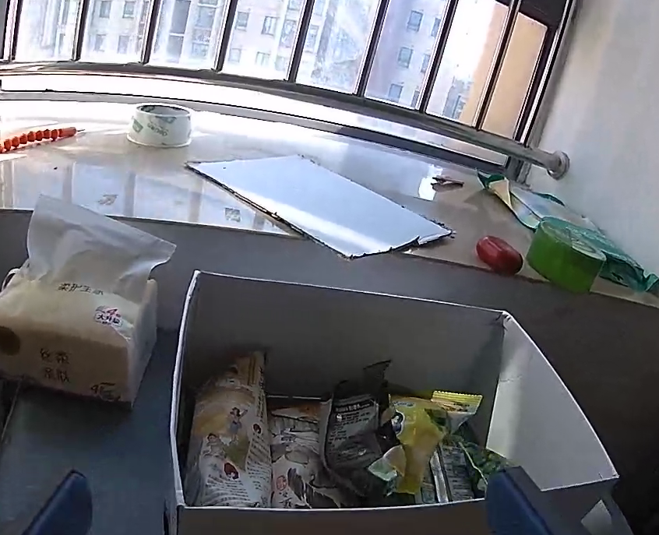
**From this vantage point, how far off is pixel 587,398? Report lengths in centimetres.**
Approximately 68.9cm.

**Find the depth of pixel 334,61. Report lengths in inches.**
Maybe 32.0in.

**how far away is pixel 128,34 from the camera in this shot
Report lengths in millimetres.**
Somewhere near 708mm.

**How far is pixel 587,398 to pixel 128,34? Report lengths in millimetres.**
roughly 981mm

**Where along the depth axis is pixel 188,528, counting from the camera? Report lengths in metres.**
Approximately 0.182m.

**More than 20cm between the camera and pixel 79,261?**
yes

